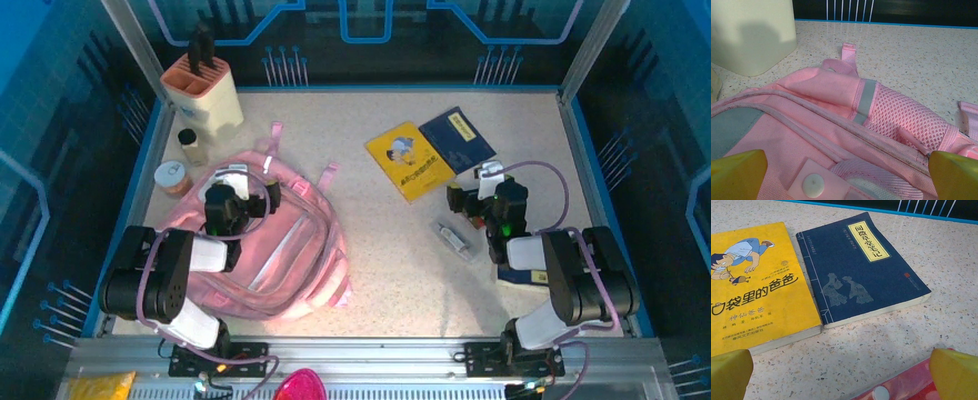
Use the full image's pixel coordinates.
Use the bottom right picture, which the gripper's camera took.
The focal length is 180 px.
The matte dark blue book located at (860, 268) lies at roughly 243 millimetres from the camera.
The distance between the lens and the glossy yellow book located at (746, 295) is 197 millimetres.
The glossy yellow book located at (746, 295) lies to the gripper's left.
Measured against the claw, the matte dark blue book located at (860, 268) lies right.
